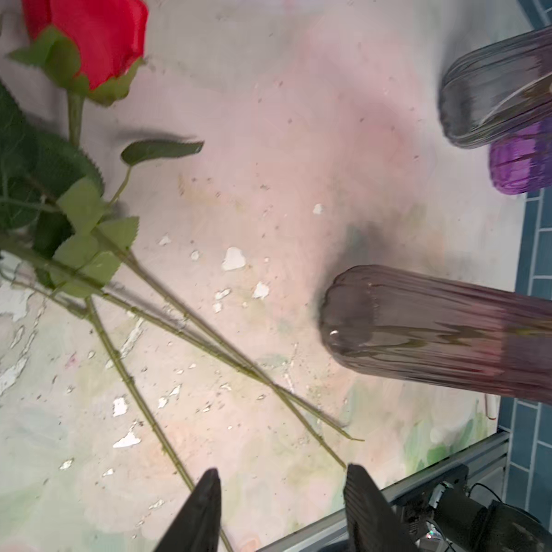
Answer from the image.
Would a sideways shift to the camera's left take the gripper toward or away from the ribbed pink vase located at (412, 326)? away from
If this image were displayed normally, would the ribbed pink vase located at (412, 326) show up on the right or left half? right
